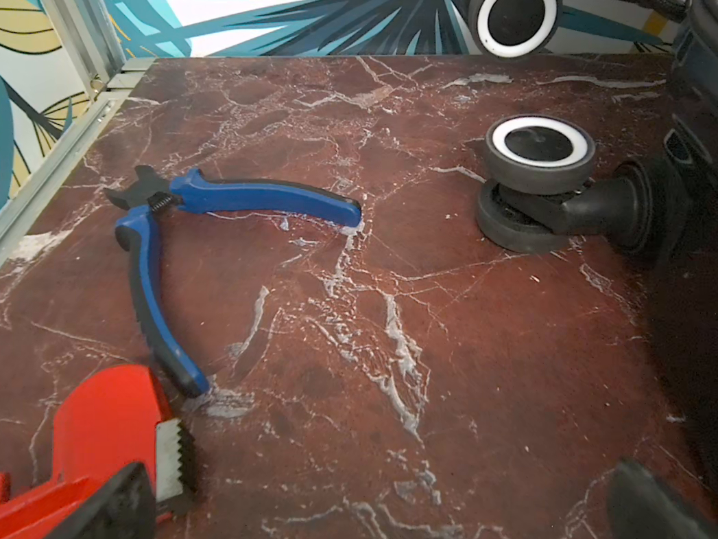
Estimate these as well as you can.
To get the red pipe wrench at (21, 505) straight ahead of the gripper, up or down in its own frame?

down

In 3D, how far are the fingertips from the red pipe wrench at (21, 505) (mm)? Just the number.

141

